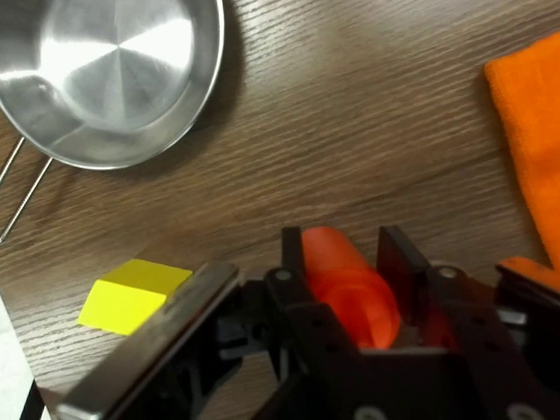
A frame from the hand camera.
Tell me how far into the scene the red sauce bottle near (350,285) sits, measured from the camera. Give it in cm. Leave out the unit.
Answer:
13.7
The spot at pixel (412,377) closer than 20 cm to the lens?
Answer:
yes
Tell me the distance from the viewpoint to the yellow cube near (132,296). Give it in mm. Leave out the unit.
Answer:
222
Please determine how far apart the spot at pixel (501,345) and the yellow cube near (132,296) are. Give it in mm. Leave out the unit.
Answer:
183
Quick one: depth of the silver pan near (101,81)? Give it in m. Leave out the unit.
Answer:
0.245
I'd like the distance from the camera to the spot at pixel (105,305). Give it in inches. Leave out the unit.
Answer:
8.9
